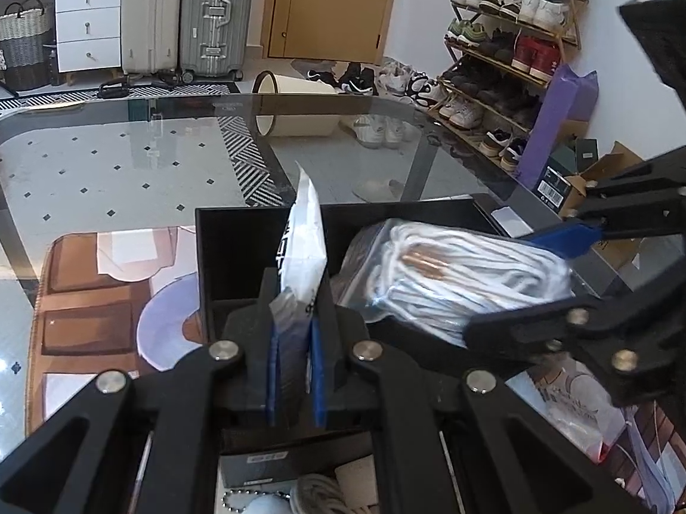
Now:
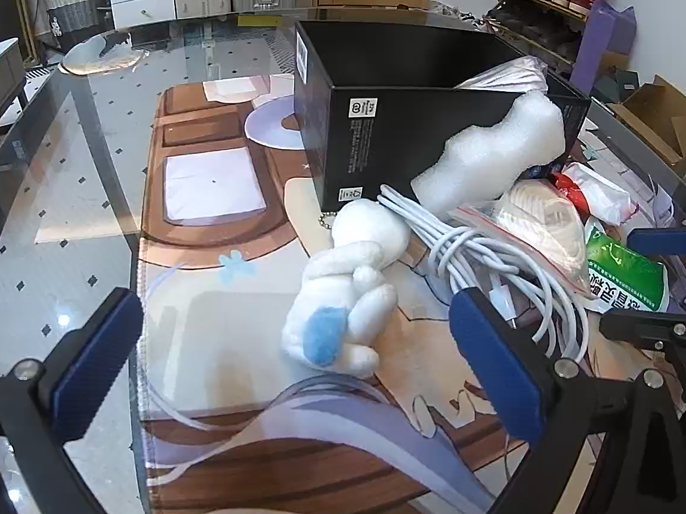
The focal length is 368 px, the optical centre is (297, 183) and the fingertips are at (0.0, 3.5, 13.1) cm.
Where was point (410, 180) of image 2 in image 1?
[332, 463]
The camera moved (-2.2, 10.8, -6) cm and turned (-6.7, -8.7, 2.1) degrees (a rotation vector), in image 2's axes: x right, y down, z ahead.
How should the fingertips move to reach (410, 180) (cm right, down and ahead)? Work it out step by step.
Same point in image 1: (332, 463)
Lens distortion: too large to triangulate
Depth ≈ 19.3 cm
Right of the camera ≈ 6.1 cm
Down from the camera ≈ -0.2 cm
From the fingertips = (right, down, depth) - fingertips = (6.1, -0.2, 19.3) - (0.0, 3.5, 13.1) = (6.1, -3.7, 6.2) cm
Would the fingertips close on that exact spot? no
